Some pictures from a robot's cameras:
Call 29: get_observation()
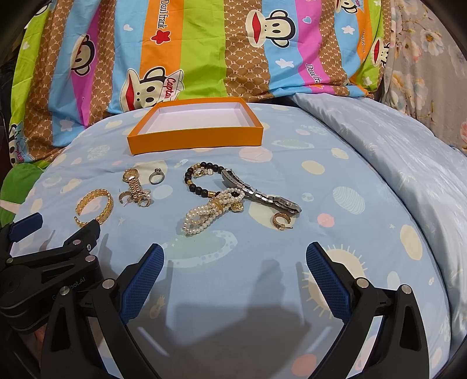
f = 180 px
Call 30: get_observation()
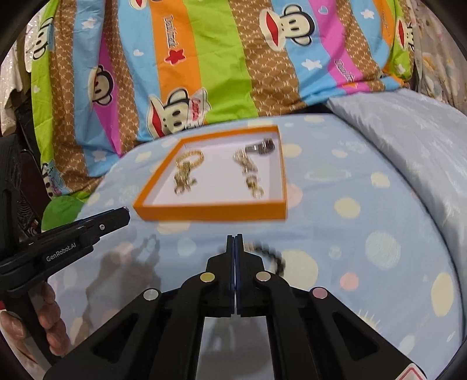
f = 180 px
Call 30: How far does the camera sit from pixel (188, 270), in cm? The depth at pixel (188, 270) is 18.1 cm.
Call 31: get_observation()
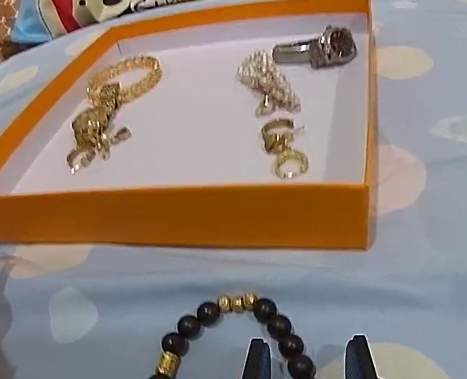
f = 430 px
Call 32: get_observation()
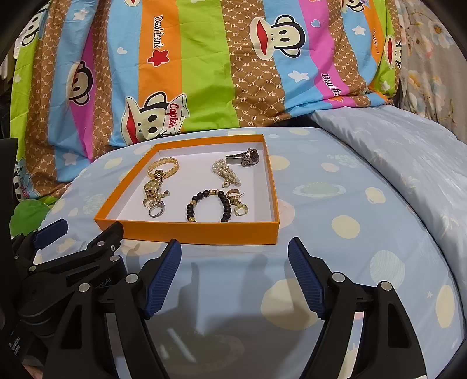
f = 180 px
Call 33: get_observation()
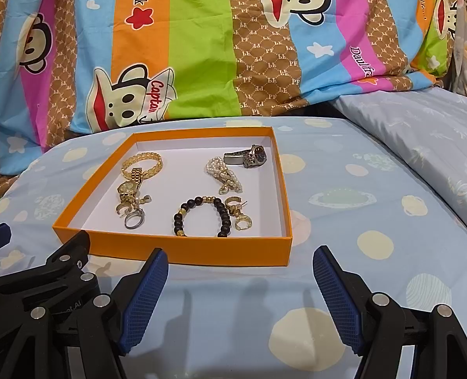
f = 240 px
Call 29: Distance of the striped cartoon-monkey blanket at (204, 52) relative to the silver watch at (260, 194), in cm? Between the silver watch at (260, 194) and the striped cartoon-monkey blanket at (204, 52), the distance is 53.7 cm.
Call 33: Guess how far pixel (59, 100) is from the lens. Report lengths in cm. From the lens, pixel (59, 100) is about 47.7 cm away.
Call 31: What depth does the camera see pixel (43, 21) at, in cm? The distance between the lens and pixel (43, 21) is 50.3 cm.
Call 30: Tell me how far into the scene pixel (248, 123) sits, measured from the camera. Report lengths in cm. From the look of it, pixel (248, 123) is 42.7 cm from the camera.
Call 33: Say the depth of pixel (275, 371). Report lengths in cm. The estimated depth of pixel (275, 371) from the camera is 11.0 cm.
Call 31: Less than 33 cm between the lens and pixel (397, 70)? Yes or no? yes
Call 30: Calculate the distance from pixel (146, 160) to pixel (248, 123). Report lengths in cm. Between pixel (146, 160) and pixel (248, 123), the distance is 27.4 cm.
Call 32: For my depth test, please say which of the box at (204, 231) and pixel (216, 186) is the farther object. For the box at (204, 231) versus pixel (216, 186), the deeper object is pixel (216, 186).
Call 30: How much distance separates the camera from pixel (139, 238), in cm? Pixel (139, 238) sits 23.0 cm from the camera.
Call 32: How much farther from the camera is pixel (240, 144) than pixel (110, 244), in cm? Compared with pixel (110, 244), pixel (240, 144) is farther from the lens by 20.4 cm.
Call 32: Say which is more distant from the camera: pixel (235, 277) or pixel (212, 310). Comparing pixel (235, 277) with pixel (212, 310), the object at greater depth is pixel (235, 277).
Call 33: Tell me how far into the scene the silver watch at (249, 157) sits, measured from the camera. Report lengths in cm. The image puts the silver watch at (249, 157) at a depth of 29.0 cm.
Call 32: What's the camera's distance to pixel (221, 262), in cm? The camera is separated from pixel (221, 262) by 15.6 cm.
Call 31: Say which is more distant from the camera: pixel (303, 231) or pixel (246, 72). Looking at pixel (303, 231) and pixel (246, 72), the one further back is pixel (246, 72).
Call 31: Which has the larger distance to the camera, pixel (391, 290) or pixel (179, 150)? Comparing pixel (391, 290) with pixel (179, 150), the object at greater depth is pixel (179, 150).
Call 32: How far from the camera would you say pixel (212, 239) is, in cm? The distance between the lens and pixel (212, 239) is 16.4 cm.
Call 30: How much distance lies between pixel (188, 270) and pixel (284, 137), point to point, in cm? The distance separating pixel (188, 270) and pixel (284, 137) is roughly 30.0 cm.
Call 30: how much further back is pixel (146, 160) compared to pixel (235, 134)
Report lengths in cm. Behind pixel (235, 134), at a greater camera distance, sits pixel (146, 160), by 5.8 cm.
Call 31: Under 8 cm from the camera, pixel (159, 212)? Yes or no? no
